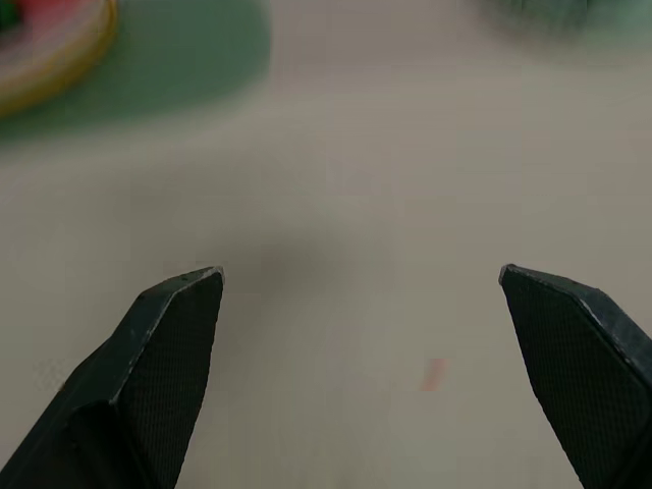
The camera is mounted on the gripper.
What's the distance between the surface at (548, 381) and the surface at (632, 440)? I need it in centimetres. 2.1 centimetres
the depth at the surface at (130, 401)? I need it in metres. 0.059 metres
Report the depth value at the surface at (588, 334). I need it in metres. 0.069 metres
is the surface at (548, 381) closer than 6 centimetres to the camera No
